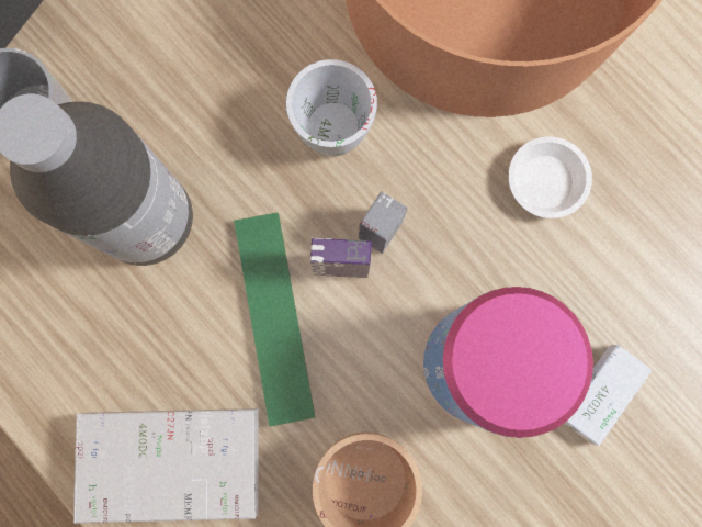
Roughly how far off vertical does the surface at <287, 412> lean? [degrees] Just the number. 90
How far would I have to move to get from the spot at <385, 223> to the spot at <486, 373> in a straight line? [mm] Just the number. 114
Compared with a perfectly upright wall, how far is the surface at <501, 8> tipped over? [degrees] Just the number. 90
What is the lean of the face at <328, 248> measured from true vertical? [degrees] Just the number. 90
